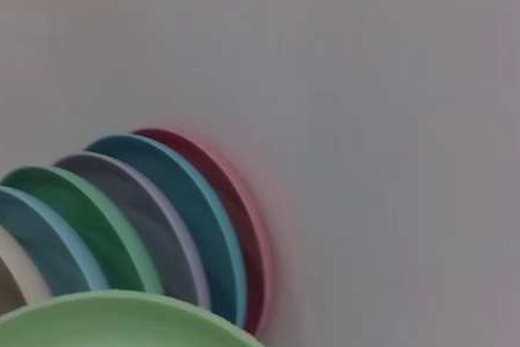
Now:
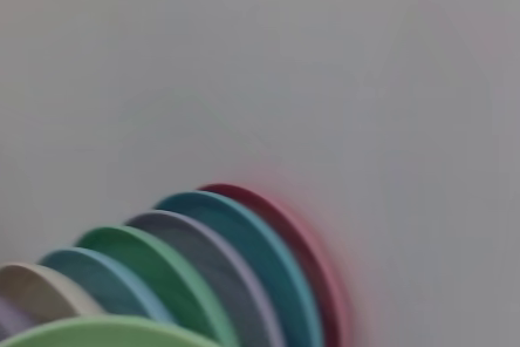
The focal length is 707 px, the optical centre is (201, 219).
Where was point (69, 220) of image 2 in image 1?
[0, 161]
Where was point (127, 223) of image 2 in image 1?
[55, 163]
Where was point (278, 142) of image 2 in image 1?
[209, 87]
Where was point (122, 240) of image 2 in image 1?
[48, 181]
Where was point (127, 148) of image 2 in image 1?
[58, 88]
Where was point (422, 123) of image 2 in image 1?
[347, 72]
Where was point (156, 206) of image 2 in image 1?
[87, 148]
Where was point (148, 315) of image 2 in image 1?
[70, 259]
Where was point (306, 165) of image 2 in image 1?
[235, 111]
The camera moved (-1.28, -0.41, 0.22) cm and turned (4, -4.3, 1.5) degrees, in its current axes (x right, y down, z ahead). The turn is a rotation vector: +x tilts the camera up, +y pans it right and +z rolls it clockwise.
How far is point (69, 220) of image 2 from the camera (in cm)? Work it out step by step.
Same point in image 1: (0, 161)
Lens distortion: small
With the camera's turn undone = (0, 161) rotated by (-4, 4.3, -1.5) degrees = (56, 216)
Shift in x = 56 - 69 = -13 px
Pixels from centre = 56 - 201 = -145 px
Depth = (focal length * move right - pixels from centre * move ahead) / shift = (707 * (-1.28) - (-145) * 0.22) / (-13) = (-904.96 - (-31.9)) / (-13) = -873.06 / (-13) = 67.2 cm
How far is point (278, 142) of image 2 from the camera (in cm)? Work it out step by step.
Same point in image 1: (209, 87)
Lens distortion: small
With the camera's turn undone = (209, 87) rotated by (-4, 4.3, -1.5) degrees = (259, 136)
Shift in x = 259 - 278 = -19 px
Pixels from centre = 259 - 201 = 58 px
Depth = (focal length * move right - pixels from centre * move ahead) / shift = (707 * (-1.28) - 58 * 0.22) / (-19) = (-904.96 - 12.76) / (-19) = -917.72 / (-19) = 48.3 cm
